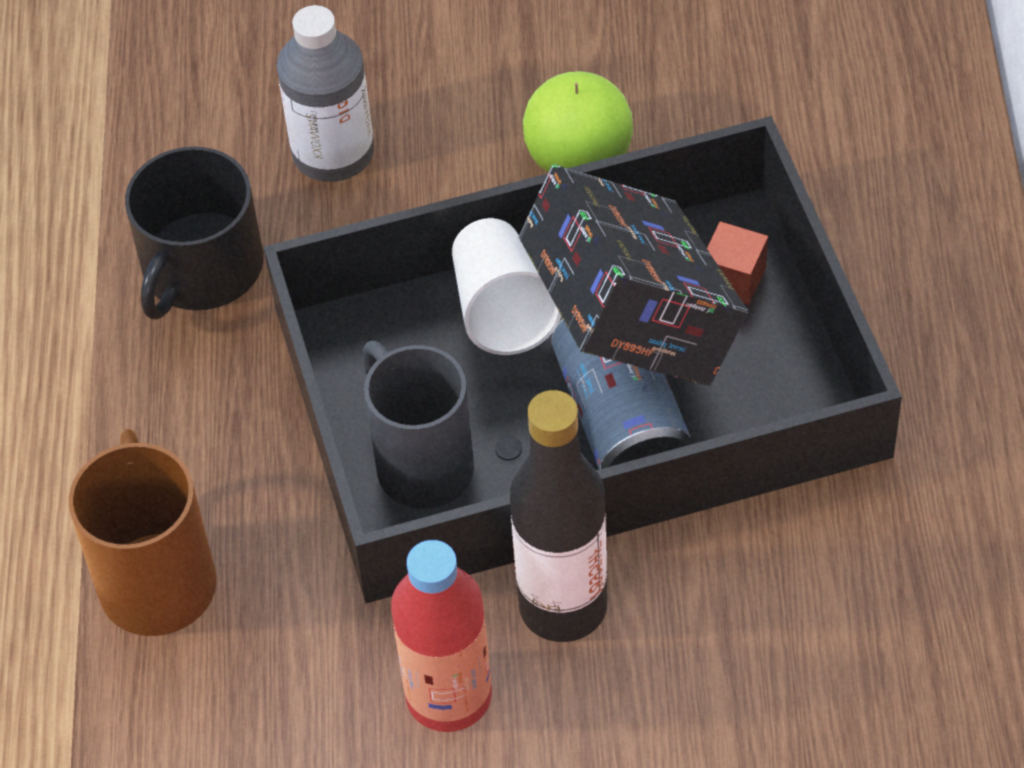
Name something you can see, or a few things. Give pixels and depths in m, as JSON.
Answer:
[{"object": "mug", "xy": [418, 398], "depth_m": 1.860}]

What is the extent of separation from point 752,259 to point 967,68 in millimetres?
277

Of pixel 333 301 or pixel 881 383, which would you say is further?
pixel 333 301

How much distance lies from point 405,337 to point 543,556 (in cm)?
29.0

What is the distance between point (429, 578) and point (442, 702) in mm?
129

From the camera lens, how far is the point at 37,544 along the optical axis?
288.3 centimetres

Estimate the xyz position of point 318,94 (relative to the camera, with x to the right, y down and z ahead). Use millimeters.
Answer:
(-140, -210, 1946)

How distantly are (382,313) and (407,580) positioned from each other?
341mm

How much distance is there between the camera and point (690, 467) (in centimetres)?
179.8

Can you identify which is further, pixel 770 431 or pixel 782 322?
pixel 782 322

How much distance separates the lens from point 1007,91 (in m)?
2.06

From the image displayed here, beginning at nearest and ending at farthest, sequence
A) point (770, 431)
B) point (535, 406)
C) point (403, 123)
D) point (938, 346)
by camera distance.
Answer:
point (535, 406), point (770, 431), point (938, 346), point (403, 123)

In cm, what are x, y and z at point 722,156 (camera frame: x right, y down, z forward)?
(15.3, -16.6, 195.9)

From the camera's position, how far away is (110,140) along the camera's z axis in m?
2.06

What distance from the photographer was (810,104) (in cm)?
205.2

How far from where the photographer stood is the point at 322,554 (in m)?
1.84

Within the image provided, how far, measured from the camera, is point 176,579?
1765mm

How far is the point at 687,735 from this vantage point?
5.743ft
